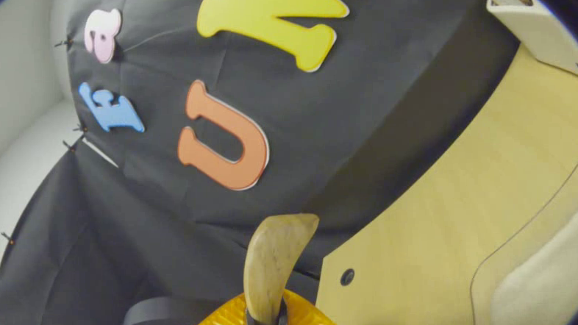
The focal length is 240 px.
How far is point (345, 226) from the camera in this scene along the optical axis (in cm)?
68.8

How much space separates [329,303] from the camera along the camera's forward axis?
0.541 metres

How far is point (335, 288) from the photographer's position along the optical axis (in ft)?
1.892

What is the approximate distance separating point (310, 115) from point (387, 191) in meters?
0.295

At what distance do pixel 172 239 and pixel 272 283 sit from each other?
929 mm

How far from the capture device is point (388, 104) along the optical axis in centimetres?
43.1

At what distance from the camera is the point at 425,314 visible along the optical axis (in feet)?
0.841

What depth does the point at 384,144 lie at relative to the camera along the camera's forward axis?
1.607 ft

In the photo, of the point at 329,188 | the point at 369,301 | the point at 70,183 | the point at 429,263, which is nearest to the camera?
the point at 429,263

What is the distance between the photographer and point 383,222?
1.936 ft

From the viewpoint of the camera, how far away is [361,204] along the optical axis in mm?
620

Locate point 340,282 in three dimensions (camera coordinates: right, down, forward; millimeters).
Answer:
(156, 386, 581)

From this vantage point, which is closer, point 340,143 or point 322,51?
point 322,51

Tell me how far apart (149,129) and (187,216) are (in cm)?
44.8

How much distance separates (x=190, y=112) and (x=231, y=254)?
0.644 meters

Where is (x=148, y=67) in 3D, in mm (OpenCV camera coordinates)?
(-397, -332, 544)

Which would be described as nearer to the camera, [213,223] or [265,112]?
[265,112]

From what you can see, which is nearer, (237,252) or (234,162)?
(234,162)

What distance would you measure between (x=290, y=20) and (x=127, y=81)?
57.3cm

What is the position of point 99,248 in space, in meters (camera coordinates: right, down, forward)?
(-0.839, 0.414, 0.715)

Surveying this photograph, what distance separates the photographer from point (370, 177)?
1.823 feet

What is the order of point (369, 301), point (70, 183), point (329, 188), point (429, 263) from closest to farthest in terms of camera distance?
point (429, 263)
point (369, 301)
point (329, 188)
point (70, 183)

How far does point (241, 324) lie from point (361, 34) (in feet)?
1.580
